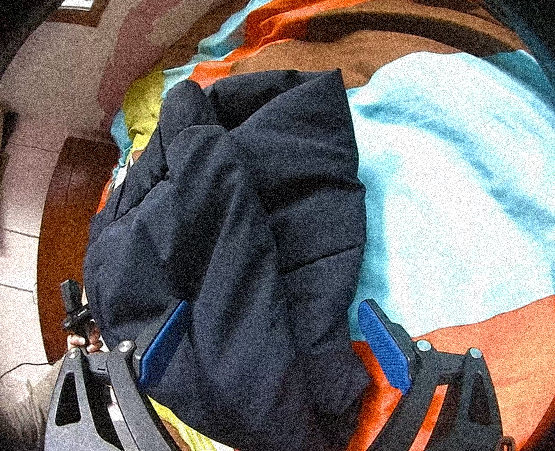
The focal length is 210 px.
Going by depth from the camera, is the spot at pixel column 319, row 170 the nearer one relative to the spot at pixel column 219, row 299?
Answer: No
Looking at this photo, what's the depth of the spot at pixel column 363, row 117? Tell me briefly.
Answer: 14.6 cm.
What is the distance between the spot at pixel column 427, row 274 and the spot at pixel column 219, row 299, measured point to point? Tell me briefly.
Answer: roughly 11.6 cm
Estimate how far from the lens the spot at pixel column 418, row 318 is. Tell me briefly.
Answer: Roughly 10.0 cm from the viewpoint.
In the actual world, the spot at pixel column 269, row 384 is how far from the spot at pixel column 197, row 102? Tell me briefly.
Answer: It's about 15.9 cm.
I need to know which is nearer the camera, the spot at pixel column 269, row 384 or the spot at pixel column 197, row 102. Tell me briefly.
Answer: The spot at pixel column 269, row 384 is closest.
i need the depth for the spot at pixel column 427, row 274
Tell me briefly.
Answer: Approximately 10.3 cm.
